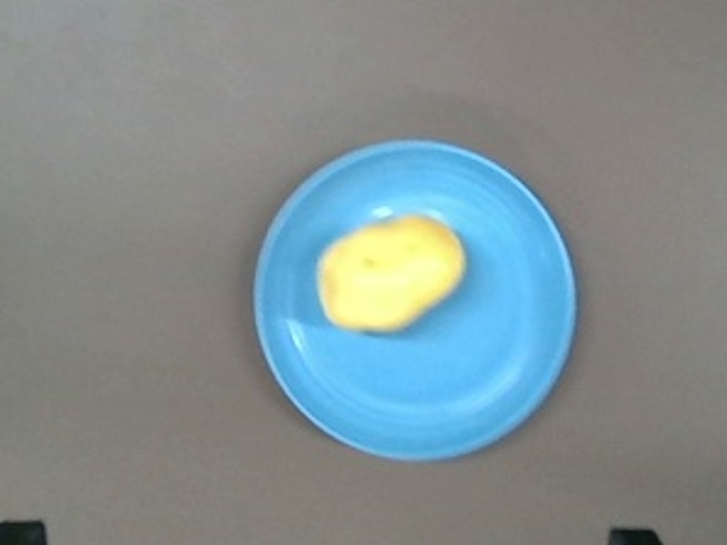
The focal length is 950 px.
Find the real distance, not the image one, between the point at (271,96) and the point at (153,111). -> 7.9 cm
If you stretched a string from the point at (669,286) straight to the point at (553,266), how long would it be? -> 7.8 cm
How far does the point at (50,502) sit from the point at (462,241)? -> 32.4 cm
